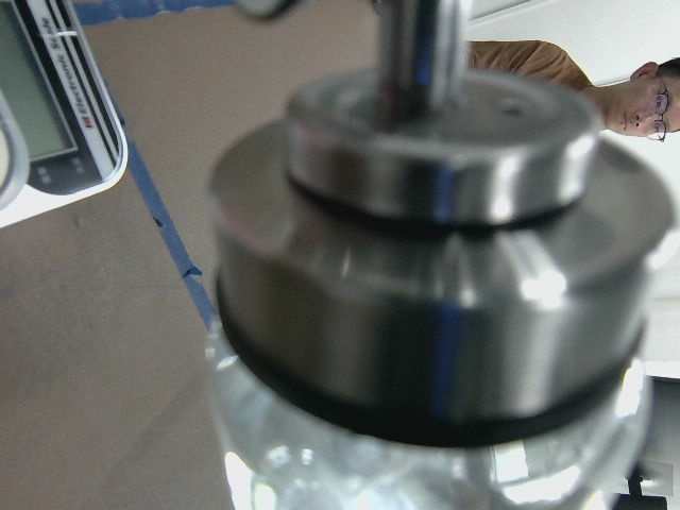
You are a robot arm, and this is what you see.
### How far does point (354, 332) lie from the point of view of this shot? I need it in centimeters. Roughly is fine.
23 centimetres

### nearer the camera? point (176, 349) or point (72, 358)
point (72, 358)

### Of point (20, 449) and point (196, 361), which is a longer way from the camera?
point (196, 361)

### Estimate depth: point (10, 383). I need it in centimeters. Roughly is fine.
18 centimetres

